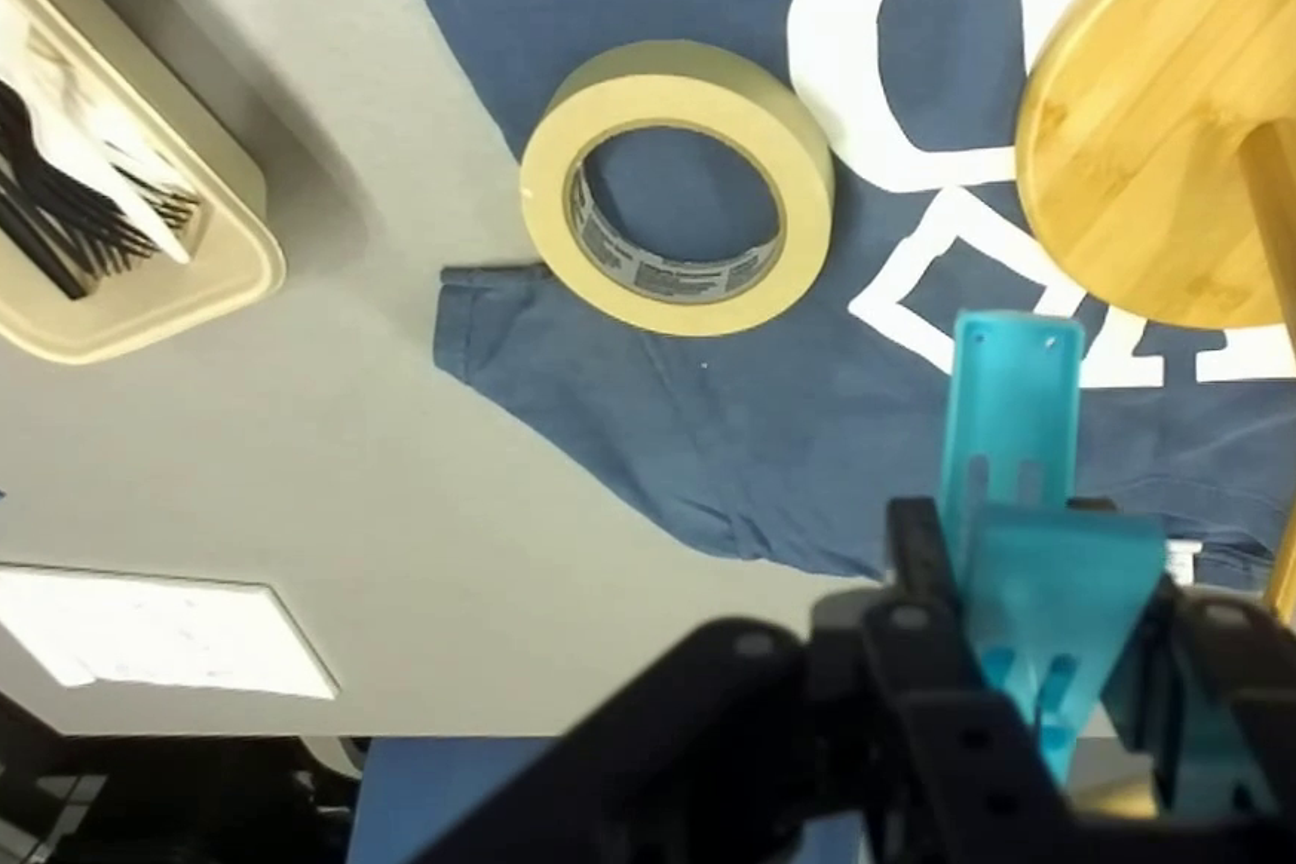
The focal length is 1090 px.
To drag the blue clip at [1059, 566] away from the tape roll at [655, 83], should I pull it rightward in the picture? yes
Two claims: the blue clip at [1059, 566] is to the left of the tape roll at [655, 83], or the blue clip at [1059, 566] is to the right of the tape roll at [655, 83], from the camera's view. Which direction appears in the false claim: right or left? left
